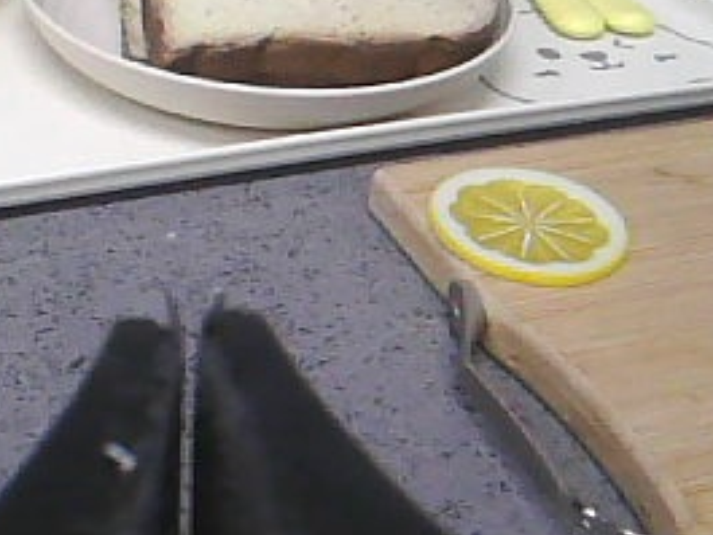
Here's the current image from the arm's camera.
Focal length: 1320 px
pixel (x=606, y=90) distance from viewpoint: 53.7 cm.
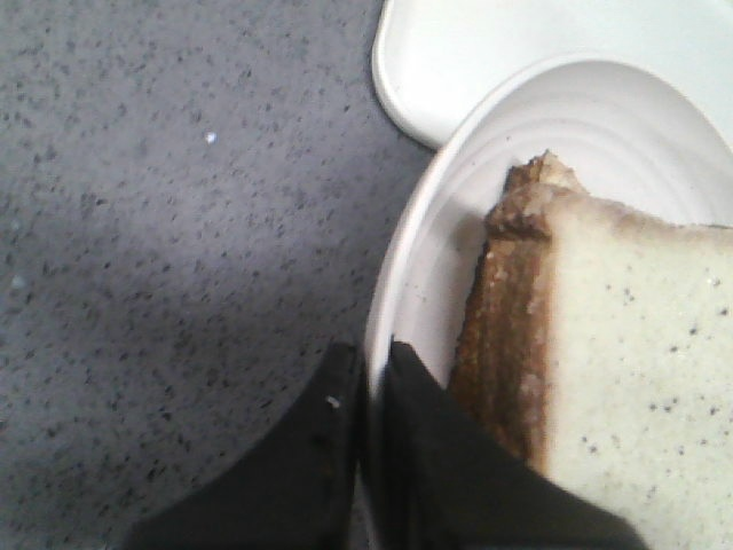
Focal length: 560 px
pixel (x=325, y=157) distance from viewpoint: 24.2 cm.
